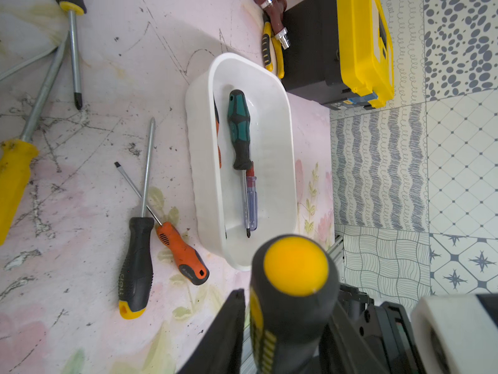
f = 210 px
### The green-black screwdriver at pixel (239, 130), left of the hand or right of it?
Left

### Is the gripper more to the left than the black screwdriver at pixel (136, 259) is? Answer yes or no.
No

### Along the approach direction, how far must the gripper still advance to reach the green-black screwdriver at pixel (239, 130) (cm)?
23.7 cm

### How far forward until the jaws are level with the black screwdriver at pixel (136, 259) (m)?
0.084 m

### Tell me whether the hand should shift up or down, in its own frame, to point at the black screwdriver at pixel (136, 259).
Down

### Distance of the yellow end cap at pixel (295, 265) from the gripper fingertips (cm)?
4.5 cm

